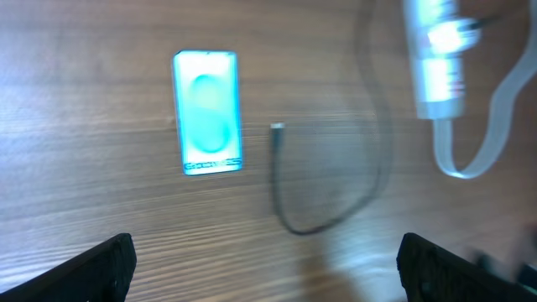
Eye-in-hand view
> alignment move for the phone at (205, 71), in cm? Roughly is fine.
left by 8; up by 2
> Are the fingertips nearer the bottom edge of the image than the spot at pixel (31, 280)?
no
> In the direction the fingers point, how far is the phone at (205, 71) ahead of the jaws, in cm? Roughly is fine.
26
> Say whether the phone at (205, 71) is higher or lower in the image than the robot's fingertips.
higher
